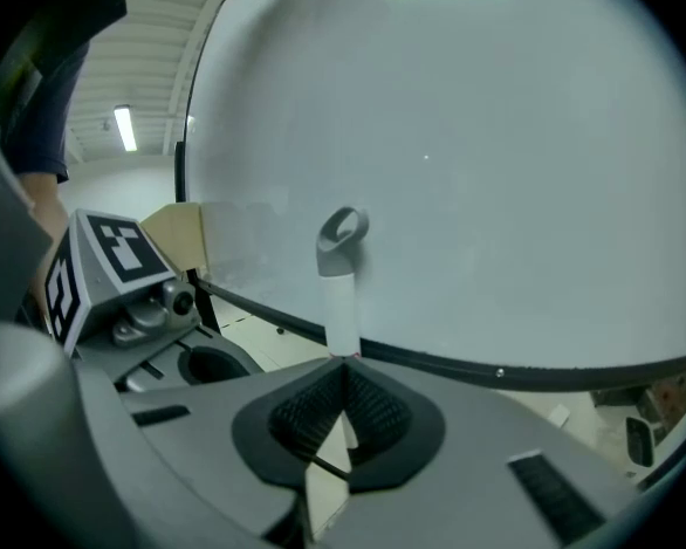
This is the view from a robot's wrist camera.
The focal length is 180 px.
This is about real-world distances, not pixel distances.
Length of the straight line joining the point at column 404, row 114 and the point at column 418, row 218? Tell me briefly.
Looks like 6.2 centimetres.
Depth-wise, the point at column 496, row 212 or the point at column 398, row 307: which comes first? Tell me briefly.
The point at column 496, row 212 is nearer.
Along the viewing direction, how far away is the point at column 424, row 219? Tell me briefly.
I'd estimate 8.7 centimetres.
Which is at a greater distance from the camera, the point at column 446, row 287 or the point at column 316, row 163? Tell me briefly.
Farther: the point at column 316, row 163
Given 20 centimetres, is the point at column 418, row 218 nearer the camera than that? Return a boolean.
true
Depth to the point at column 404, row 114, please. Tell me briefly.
It's roughly 7.4 centimetres from the lens.
